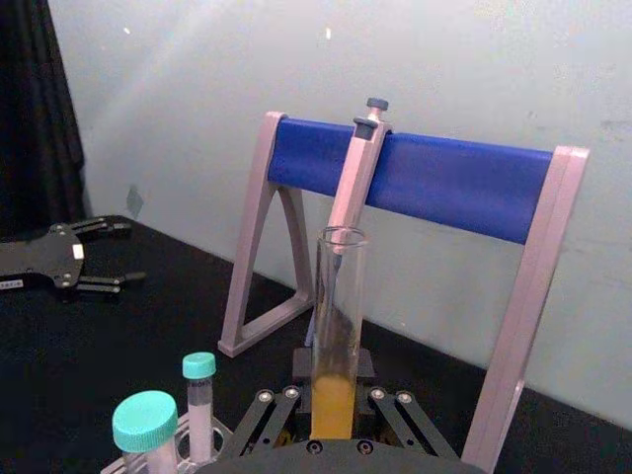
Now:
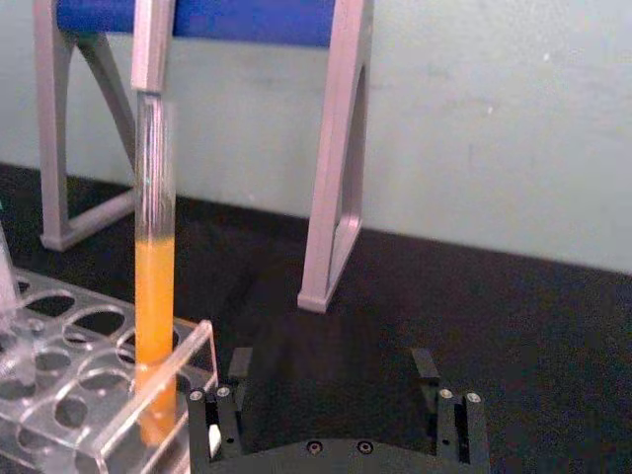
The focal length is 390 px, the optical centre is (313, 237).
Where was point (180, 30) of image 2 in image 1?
[372, 199]
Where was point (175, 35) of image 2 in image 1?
[367, 203]
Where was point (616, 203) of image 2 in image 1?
out of view
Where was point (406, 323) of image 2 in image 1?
out of view
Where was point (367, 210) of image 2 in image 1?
[531, 369]
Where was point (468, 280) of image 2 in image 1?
out of view
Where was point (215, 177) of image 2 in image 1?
[370, 297]
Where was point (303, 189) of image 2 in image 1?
[460, 329]
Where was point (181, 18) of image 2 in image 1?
[376, 191]
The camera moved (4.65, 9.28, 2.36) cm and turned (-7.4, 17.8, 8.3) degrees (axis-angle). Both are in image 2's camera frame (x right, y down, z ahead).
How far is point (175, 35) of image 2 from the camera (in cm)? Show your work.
Match in image 1: (367, 203)
Lens distortion: small
Corrected for the turn = (367, 203) rotated by (7.4, -17.8, -8.3) degrees = (235, 152)
Parallax in y = 152 - 35 = 117 px
Pixels from centre = 152 - 237 = -85 px
Depth = (focal length × move down - pixels from centre × move ahead) / parallax = (390 × 9.28 - (-85) × 2.36) / 117 = (3619.2 - (-200.6)) / 117 = 3819.8 / 117 = 32.6 cm
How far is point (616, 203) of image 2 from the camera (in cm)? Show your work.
Match in image 1: out of view, so can't triangulate
Depth by eye ≈ 39.7 cm
